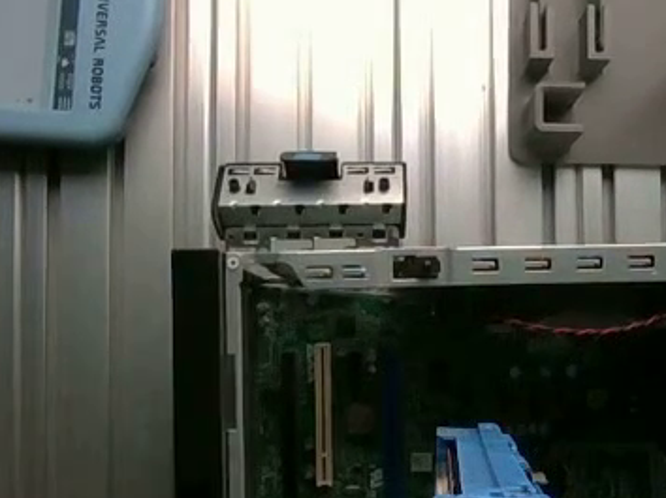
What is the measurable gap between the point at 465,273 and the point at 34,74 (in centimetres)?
31.3

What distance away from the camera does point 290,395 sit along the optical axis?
0.456m

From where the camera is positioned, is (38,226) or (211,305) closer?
(211,305)

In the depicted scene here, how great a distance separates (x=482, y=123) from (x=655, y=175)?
120mm

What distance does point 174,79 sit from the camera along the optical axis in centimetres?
50.7

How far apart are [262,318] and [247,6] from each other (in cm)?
20.5

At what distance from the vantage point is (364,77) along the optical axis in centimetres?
49.7

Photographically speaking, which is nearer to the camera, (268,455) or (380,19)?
(268,455)

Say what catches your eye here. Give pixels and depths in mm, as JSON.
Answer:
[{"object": "bracket", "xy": [307, 196], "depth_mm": 356}, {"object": "case", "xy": [587, 264], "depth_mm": 302}]

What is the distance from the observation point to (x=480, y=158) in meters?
0.484

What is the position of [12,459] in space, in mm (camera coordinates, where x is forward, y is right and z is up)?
(488, -201, -134)

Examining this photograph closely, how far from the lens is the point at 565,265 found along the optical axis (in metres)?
0.302

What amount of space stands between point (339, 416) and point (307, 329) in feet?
0.185

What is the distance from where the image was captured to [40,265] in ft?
1.641

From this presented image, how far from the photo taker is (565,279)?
302 mm

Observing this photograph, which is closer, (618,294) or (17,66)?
(618,294)

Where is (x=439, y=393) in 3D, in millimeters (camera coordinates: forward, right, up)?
(450, 66, -89)

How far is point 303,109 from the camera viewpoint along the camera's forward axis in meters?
0.498
